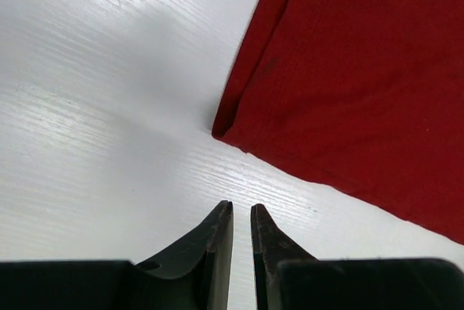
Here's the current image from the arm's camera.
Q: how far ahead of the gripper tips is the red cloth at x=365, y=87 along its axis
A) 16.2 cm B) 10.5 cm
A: B) 10.5 cm
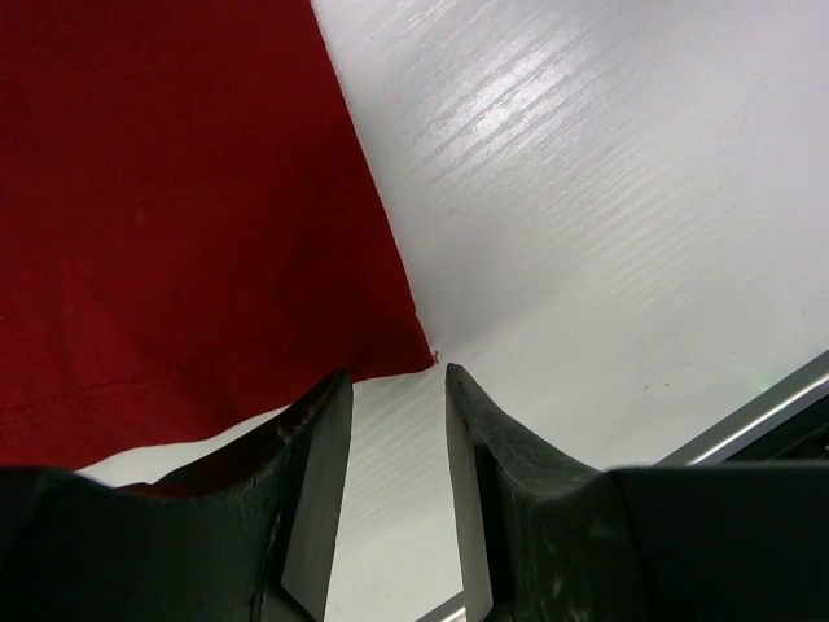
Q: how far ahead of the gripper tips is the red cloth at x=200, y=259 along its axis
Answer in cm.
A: 1.6 cm
